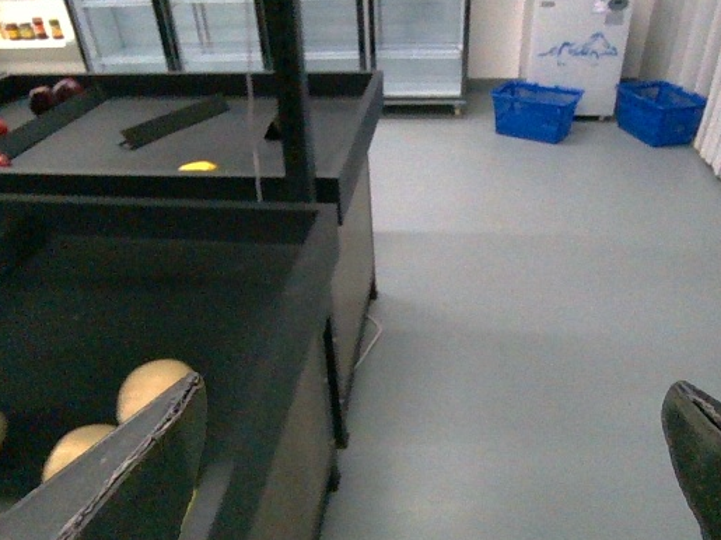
[INFO] pixel 132,497 z distance from camera: 3 inches
[INFO] d(pixel 109,449, pixel 685,421): 4 inches
[INFO] lens-to-pixel 109,502 distance: 3 inches
[INFO] pixel 90,467 depth estimate: 3 inches
[INFO] camera depth of pixel 164,487: 3 inches
[INFO] pixel 182,432 camera distance: 3 inches
